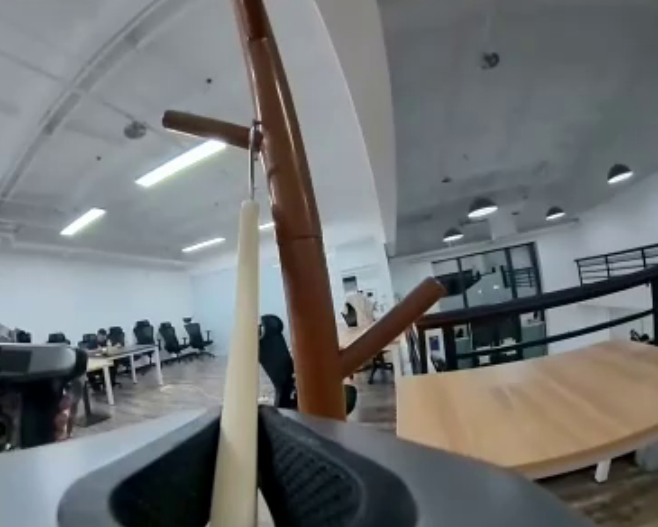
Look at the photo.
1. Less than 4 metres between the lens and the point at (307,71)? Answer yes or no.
yes
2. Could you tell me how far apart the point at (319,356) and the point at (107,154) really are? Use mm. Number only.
4086
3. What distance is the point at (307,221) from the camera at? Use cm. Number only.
18.1
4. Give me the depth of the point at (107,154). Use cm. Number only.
267.4
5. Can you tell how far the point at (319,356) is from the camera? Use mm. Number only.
169
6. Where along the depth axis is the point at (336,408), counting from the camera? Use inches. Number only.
6.6
